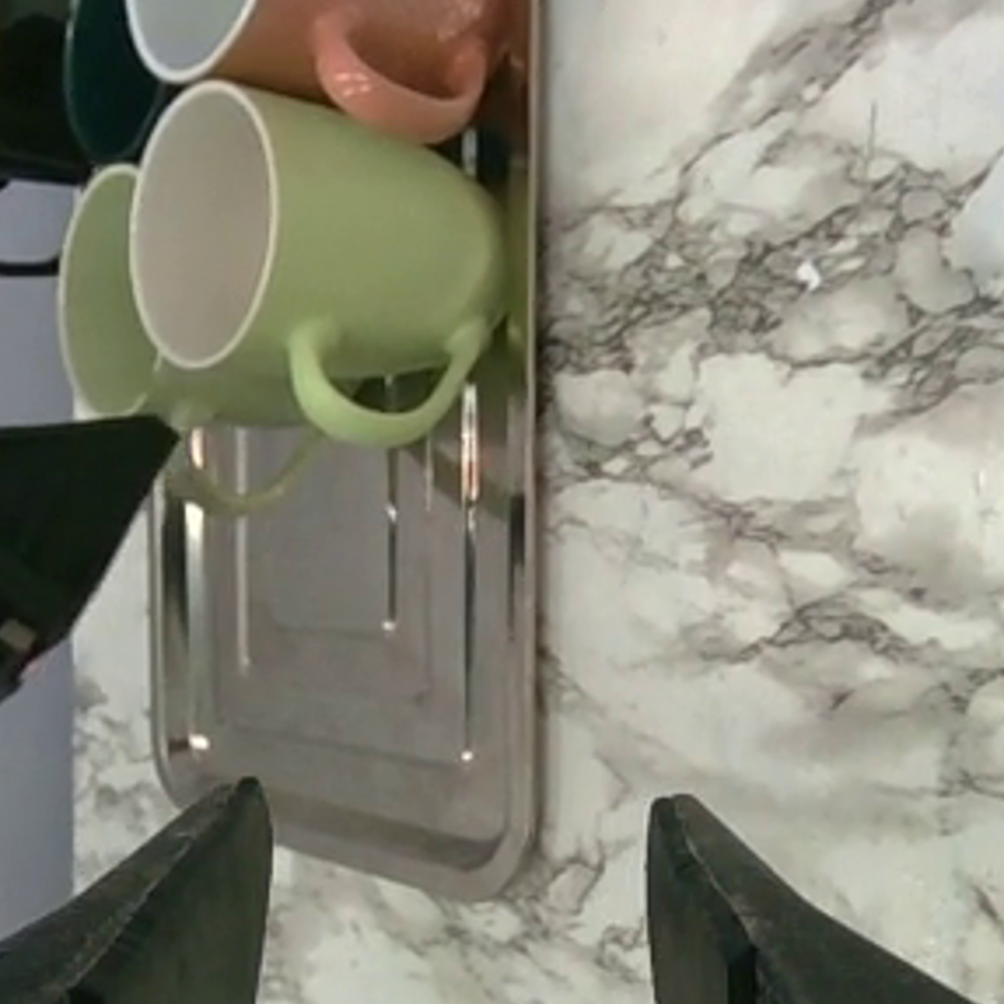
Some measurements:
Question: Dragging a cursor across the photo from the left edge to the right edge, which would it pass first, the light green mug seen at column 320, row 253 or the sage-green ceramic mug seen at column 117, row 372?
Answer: the sage-green ceramic mug

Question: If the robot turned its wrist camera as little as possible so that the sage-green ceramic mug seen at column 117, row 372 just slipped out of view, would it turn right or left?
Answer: right

